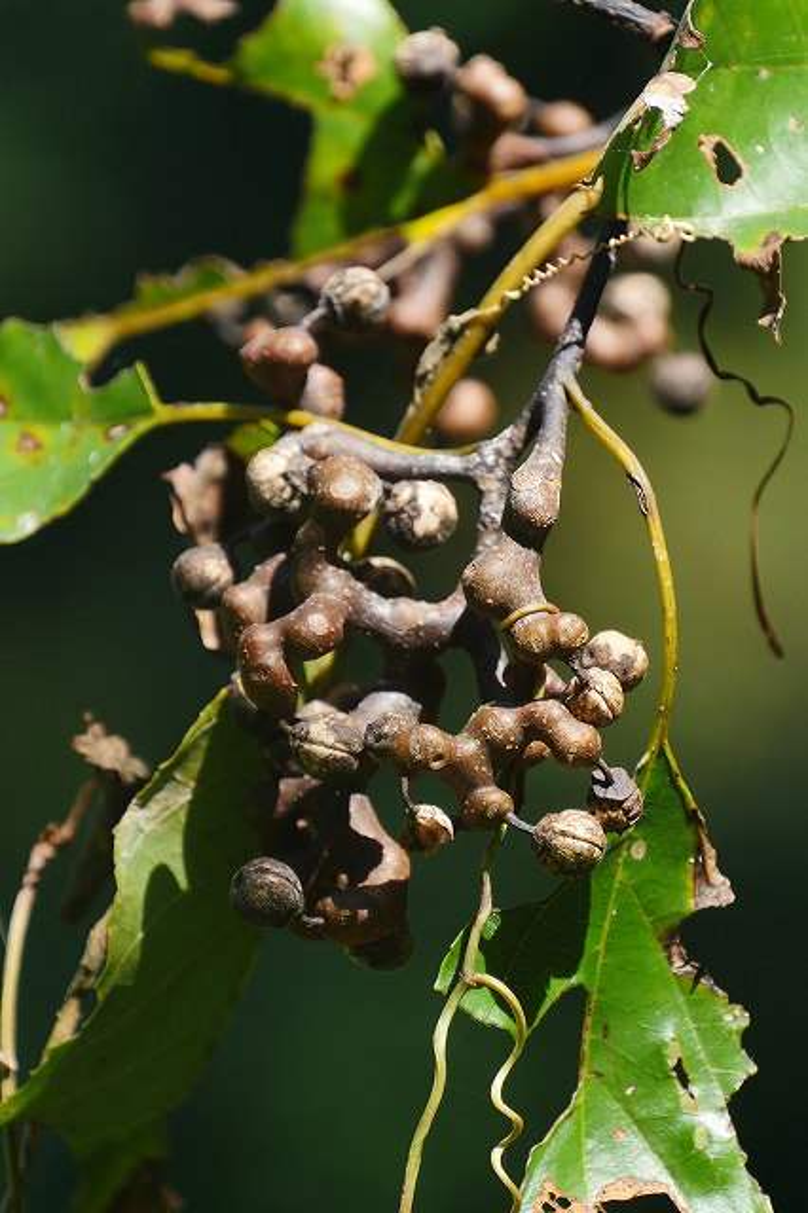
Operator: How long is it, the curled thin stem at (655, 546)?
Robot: Roughly 0.036 m.
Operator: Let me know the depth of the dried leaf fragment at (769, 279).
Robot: Around 0.262 m.
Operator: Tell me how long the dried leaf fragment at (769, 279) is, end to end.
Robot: Around 0.011 m, longest side.
